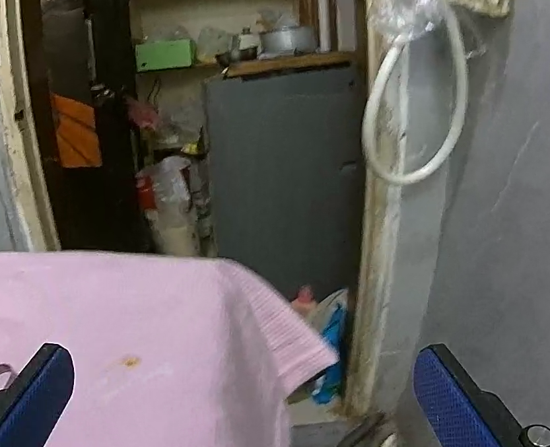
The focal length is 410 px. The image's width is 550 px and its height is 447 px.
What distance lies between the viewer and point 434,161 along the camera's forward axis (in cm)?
62.0

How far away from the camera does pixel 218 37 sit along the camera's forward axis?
69.79 inches

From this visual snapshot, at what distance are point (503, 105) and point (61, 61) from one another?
1.43 m

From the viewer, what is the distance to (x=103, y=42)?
1.33 metres

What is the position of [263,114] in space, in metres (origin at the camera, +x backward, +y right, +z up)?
(-1.015, -0.028, 0.278)

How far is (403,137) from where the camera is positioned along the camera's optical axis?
69.1 centimetres

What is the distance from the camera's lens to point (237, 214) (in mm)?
1112

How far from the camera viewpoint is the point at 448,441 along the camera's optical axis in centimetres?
8.6

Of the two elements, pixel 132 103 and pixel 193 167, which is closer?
pixel 132 103

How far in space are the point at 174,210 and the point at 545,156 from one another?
140.0 cm

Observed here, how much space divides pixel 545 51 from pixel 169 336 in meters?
0.52

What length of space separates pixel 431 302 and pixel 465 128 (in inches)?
14.72

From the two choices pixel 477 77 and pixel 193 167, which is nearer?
pixel 477 77

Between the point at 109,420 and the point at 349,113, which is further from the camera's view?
the point at 349,113

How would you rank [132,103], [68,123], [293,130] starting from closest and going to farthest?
[293,130]
[68,123]
[132,103]

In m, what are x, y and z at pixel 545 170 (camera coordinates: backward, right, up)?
(-0.430, 0.344, 0.069)

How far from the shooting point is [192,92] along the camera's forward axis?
73.78 inches

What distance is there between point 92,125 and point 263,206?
2.537ft

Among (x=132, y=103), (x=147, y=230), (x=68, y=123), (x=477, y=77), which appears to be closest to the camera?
(x=477, y=77)

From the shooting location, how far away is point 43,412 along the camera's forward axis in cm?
8.2

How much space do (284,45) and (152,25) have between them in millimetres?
895

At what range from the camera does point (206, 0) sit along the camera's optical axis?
172.4cm

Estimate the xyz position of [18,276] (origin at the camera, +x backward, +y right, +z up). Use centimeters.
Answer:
(-35.0, -25.8, -5.3)
